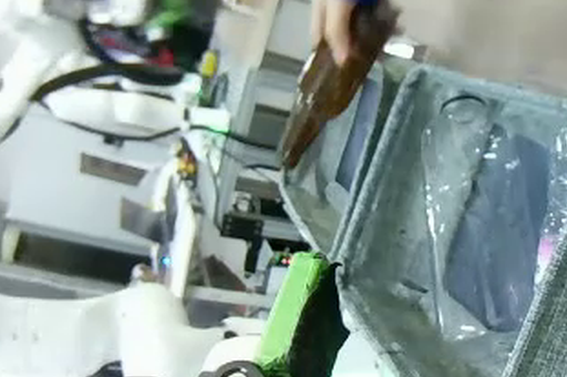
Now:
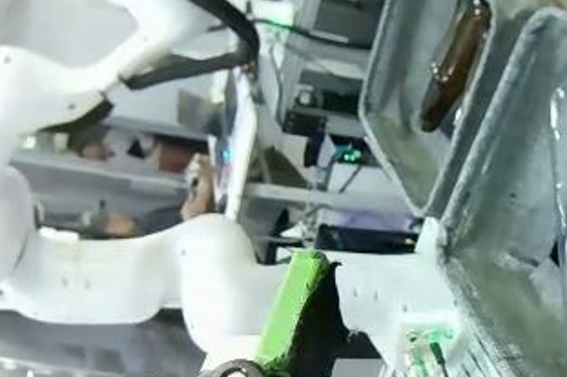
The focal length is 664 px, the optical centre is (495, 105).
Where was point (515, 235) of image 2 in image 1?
[406, 268]
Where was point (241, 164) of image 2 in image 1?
[181, 266]
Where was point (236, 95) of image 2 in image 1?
[176, 202]
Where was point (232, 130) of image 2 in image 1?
[173, 235]
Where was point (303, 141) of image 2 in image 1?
[242, 247]
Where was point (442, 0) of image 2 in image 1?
hidden
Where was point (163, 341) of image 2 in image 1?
out of view
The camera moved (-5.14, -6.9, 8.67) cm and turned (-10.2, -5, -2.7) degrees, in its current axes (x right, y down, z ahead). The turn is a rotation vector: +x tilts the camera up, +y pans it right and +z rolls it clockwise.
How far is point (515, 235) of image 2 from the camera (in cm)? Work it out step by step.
Same point in image 1: (406, 268)
Lens distortion: small
Without the rotation = (406, 268) rotated by (10.2, 5, 2.7) degrees = (462, 143)
Parallax in y = 143 - 235 = -92 px
Pixels from centre = 143 - 105 = 38 px
Depth = (focal length * move down - pixels from centre * move ahead) / parallax = (664 * (-6.9) - 38 * 8.67) / (-92) = (-4581.6 - 329.46) / (-92) = -4911.06 / (-92) = 53.4 cm
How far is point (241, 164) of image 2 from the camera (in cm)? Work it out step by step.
Same point in image 1: (181, 266)
Lens distortion: too large to triangulate
Depth ≈ 209.4 cm
